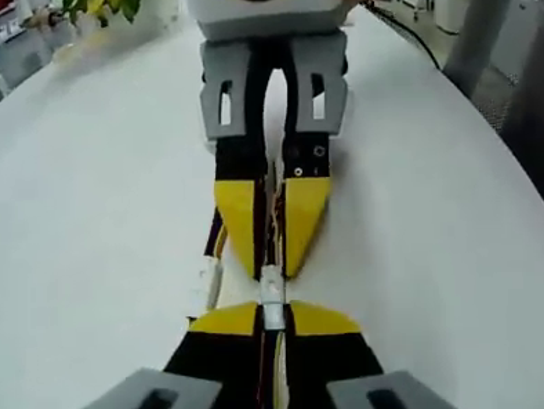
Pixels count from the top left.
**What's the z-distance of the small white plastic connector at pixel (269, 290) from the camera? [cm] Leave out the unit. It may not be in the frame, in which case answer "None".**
13.2

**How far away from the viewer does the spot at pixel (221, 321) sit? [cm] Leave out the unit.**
9.3

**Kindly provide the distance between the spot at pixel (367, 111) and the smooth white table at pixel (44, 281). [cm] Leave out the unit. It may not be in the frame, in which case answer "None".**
29.0

